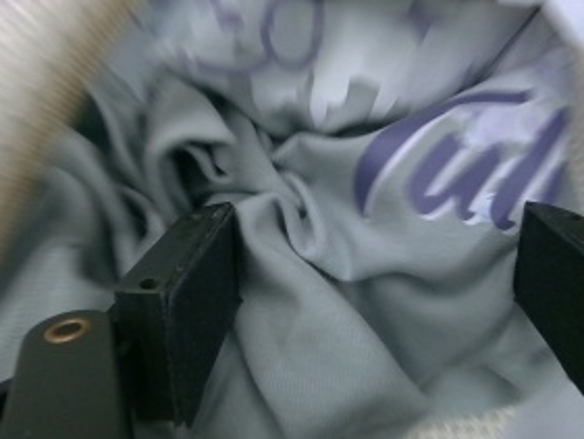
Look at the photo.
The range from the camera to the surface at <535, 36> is 3.7 in.
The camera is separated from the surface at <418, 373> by 3.8 in.
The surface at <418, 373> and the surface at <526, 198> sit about 1.7 in from each other.
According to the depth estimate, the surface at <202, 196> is 3.9 in from the camera.
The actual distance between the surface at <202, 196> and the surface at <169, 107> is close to 0.8 in.
